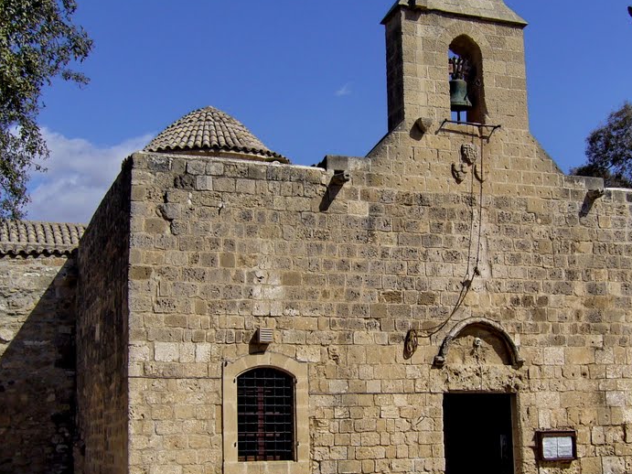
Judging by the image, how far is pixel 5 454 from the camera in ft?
56.7

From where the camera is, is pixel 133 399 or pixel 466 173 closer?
pixel 133 399

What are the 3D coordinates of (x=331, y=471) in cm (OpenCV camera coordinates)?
(20, 304, 1197)

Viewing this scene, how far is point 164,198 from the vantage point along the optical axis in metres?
11.9

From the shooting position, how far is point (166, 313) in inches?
458

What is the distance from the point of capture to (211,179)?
12.1 m

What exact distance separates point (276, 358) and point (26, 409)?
24.8ft

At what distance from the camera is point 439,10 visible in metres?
13.5

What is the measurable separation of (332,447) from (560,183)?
5.23 m

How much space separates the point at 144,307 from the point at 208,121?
7.59 m

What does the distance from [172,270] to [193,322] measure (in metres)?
0.71

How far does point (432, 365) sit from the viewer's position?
12.7m

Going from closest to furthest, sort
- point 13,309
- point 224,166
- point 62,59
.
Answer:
point 62,59 < point 224,166 < point 13,309

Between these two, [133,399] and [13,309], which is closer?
[133,399]

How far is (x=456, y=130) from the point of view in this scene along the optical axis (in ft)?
44.0

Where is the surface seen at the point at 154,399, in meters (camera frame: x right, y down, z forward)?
(-1.98, 1.99, 11.40)

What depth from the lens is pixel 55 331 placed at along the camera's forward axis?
17919 millimetres

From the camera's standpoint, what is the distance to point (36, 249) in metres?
18.1

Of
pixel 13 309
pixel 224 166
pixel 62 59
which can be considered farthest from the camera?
pixel 13 309

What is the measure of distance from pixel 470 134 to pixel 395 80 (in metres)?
1.34

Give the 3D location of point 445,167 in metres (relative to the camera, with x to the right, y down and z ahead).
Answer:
(1.86, -0.99, 13.26)

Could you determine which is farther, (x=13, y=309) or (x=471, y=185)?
(x=13, y=309)

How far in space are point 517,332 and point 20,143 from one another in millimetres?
7156
